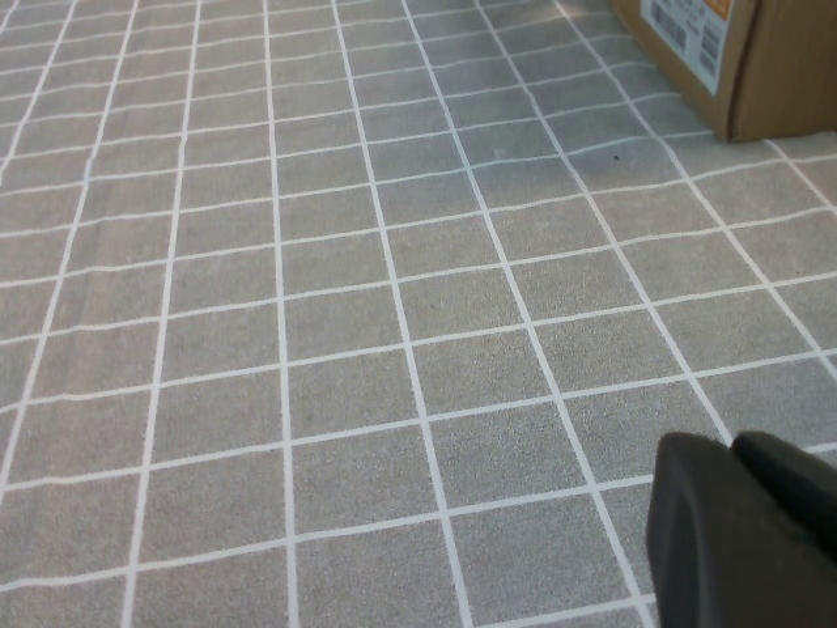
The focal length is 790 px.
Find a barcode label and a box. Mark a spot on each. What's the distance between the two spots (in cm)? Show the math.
Barcode label: at (710, 42), depth ≈ 37.9 cm
Box: at (751, 62), depth ≈ 35.8 cm
Gap in the image plane ≈ 1.9 cm
Depth gap = 37.9 − 35.8 = 2.1 cm
Distance = √(gap in the image plane² + depth gap²) = √(1.9² + 2.1²) = 2.8 cm
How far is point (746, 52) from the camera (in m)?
0.356
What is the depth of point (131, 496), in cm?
26.2
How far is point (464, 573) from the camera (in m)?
0.233
